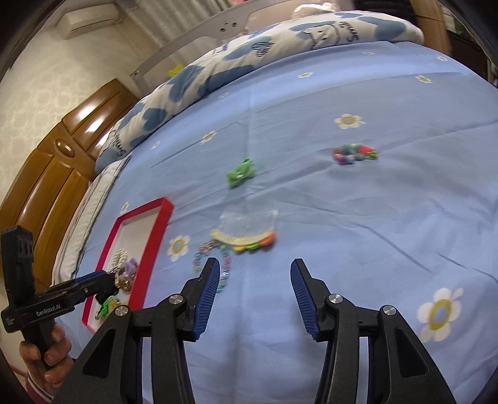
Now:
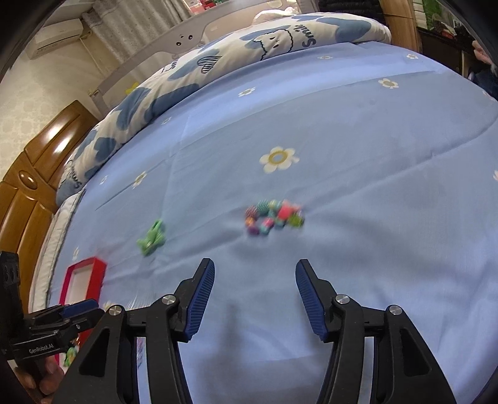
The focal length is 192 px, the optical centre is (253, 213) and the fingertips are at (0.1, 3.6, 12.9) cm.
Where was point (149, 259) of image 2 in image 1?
[238, 190]
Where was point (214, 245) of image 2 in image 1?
[309, 172]
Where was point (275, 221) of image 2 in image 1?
[357, 156]
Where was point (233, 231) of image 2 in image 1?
[325, 162]
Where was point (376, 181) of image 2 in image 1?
[421, 139]
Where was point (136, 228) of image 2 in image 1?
[214, 170]
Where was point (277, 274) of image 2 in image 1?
[366, 187]
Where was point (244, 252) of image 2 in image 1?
[338, 174]
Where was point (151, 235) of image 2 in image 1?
[242, 168]
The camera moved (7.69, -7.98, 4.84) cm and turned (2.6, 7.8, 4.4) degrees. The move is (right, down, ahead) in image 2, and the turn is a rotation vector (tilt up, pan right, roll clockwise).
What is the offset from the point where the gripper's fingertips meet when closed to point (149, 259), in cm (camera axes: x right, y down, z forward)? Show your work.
Same point in image 1: (238, 190)
Lens distortion: too large to triangulate
Estimated depth ≈ 22.7 cm
Right of the camera ≈ -14.1 cm
Down from the camera ≈ 6.3 cm
From the fingertips = (right, down, depth) - fingertips = (-14.1, 6.3, 22.7) - (0.1, 3.6, 12.9) = (-14.2, 2.7, 9.8) cm
If I closed now, would that point be between the fingertips? no
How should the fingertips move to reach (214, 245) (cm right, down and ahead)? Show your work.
Same point in image 1: (309, 172)
Lens distortion: small
Without the rotation = (309, 172) rotated by (-2.6, -7.8, -4.4) degrees = (278, 179)
Disparity in y = 179 - 245 = -66 px
Pixels from centre = 179 - 213 = -34 px
Depth = (focal length · move down - pixels from centre · move ahead) / disparity = (192 · (-7.98) - (-34) · 4.84) / (-66) = (-1532.16 - (-164.56)) / (-66) = -1367.6 / (-66) = 20.7 cm
Right of the camera = (x - centre x) · depth / focal length = (214 - 253) · 20.7 / 192 = -4.2 cm
Down from the camera = (y - centre y) · depth / focal length = (245 - 213) · 20.7 / 192 = 3.4 cm
From the fingertips = (right, down, depth) - fingertips = (-4.2, 3.4, 20.7) - (0.1, 3.6, 12.9) = (-4.3, -0.2, 7.8) cm
If I closed now, would that point be between the fingertips? no
